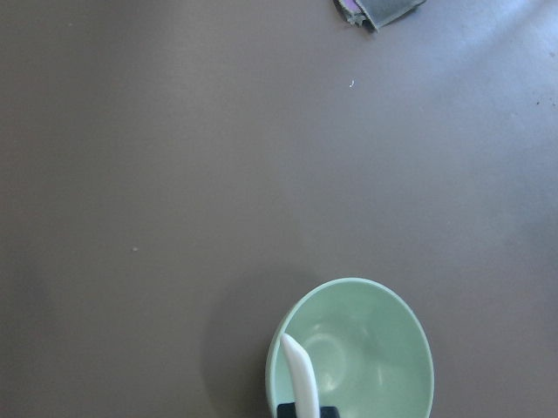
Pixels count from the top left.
The spot at pixel (234, 141) appears at a camera distance of 366 mm.
Ranking the spot at pixel (73, 16) and the spot at pixel (271, 380) by depth, the farther comes out as the spot at pixel (73, 16).
In camera coordinates, the spot at pixel (309, 246) has a depth of 366 mm.
From where the picture was taken, the spot at pixel (369, 267) is about 384 mm away.
As the crow flies, the spot at pixel (127, 268) to the spot at pixel (309, 246) is 154 mm.
